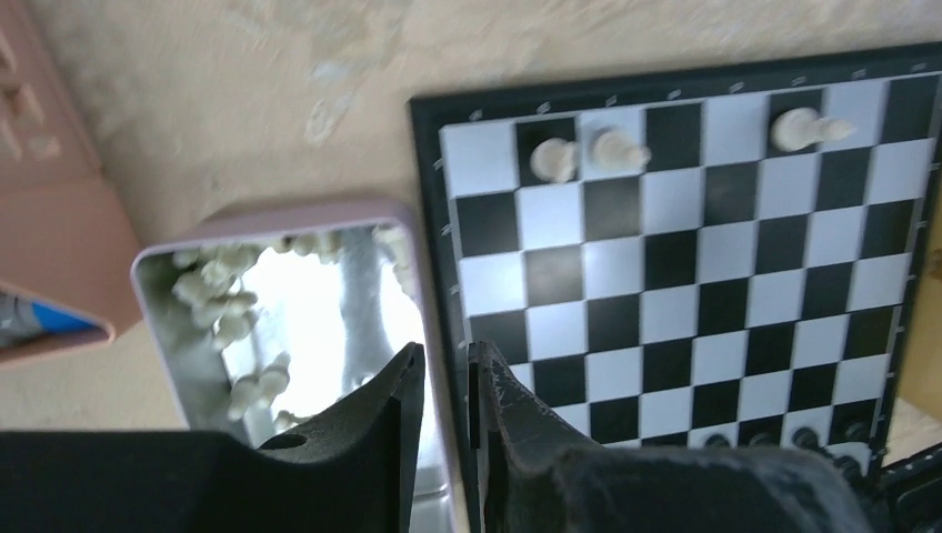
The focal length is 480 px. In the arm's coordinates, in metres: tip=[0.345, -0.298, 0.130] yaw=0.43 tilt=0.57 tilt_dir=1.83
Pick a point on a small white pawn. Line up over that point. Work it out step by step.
Small white pawn: at (799, 128)
Spot straight below the gripper: (441, 269)
Error right in the picture ≈ 0.172 m
Error up in the picture ≈ 0.070 m
Picture right, in the arm's axes = (cos(yaw), sin(yaw)) = (cos(0.43), sin(0.43)) = (0.909, 0.417)
Picture up, in the arm's axes = (-sin(yaw), cos(yaw)) = (-0.417, 0.909)
Move = error right · picture right + error up · picture up = 0.172 · (0.909, 0.417) + 0.070 · (-0.417, 0.909) = (0.127, 0.135) m
Goal = tip + move = (0.345, -0.298) + (0.127, 0.135) = (0.472, -0.163) m
Distance to move = √(0.127² + 0.135²) = 0.185 m
Lined up already (within 0.02 m)? 0.185 ≥ 0.02, so no
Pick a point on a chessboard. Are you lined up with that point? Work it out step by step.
Chessboard: at (678, 261)
Spot straight below the gripper: (441, 269)
Error right in the picture ≈ 0.126 m
Error up in the picture ≈ 0.002 m
Picture right, in the arm's axes = (cos(yaw), sin(yaw)) = (cos(0.43), sin(0.43)) = (0.909, 0.417)
Picture up, in the arm's axes = (-sin(yaw), cos(yaw)) = (-0.417, 0.909)
Move = error right · picture right + error up · picture up = 0.126 · (0.909, 0.417) + 0.002 · (-0.417, 0.909) = (0.114, 0.054) m
Goal = tip + move = (0.345, -0.298) + (0.114, 0.054) = (0.459, -0.244) m
Distance to move = √(0.114² + 0.054²) = 0.126 m
Lined up (within 0.02 m)? 0.126 ≥ 0.02, so no
